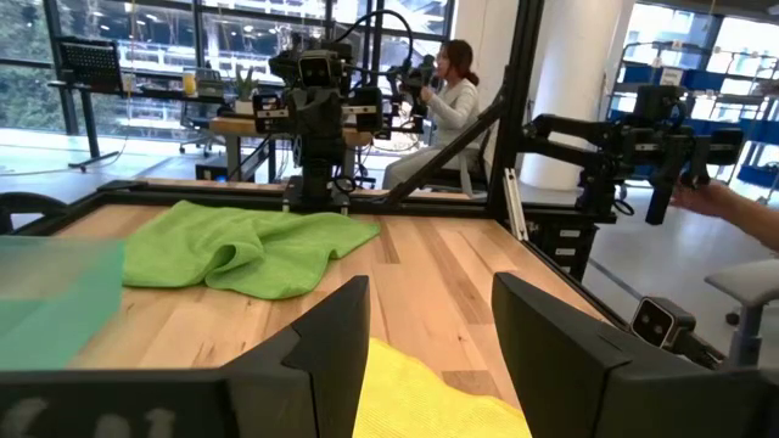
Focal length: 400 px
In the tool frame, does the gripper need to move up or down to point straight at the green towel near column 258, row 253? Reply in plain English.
In the tool frame, pointing straight at the green towel near column 258, row 253 requires the gripper to move down.
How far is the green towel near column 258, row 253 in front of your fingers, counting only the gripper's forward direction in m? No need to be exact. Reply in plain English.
Counting only the direction the gripper points, the green towel is ahead of the jaw tips by 0.36 meters.
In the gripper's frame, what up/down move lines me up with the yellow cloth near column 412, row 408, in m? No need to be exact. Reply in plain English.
The up/down move of the end effector in its own frame that lines it up with the yellow cloth near column 412, row 408 is 0.19 meters down.
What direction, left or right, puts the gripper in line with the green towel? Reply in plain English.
In this image, the green towel sits on the gripper's left.
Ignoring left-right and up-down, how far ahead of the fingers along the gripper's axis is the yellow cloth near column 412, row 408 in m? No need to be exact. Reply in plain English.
Counting only the direction the gripper points, the yellow cloth is ahead of the jaw tips by 0.15 meters.
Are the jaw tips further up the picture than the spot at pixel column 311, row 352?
Yes.
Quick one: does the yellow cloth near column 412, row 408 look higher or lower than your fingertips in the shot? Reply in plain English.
The yellow cloth near column 412, row 408 is lower in the shot.
